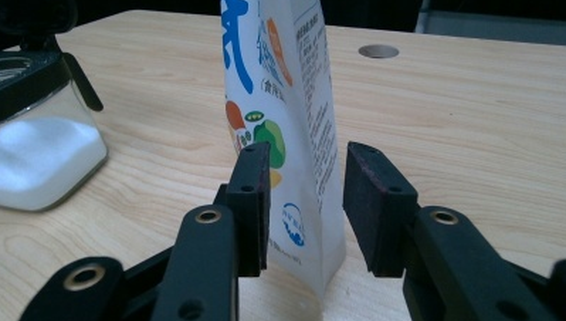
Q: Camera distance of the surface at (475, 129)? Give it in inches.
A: 9.7
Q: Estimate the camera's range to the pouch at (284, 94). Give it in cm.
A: 9.4
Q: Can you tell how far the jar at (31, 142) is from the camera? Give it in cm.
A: 19.1
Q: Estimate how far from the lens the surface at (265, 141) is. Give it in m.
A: 0.119
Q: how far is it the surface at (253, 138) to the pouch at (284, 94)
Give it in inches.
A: 1.6
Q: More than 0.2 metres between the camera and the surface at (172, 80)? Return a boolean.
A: True
